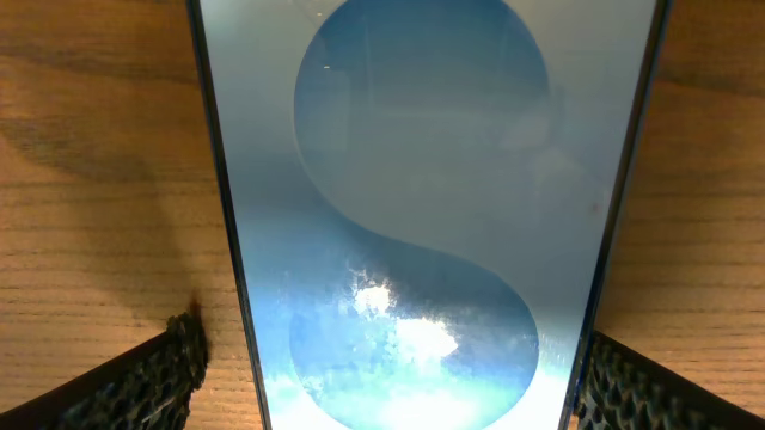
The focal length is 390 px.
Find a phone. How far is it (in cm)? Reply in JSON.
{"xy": [423, 120], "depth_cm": 6.7}
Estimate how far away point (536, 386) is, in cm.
8.9
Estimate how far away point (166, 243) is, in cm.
8.7
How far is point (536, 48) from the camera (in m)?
0.063
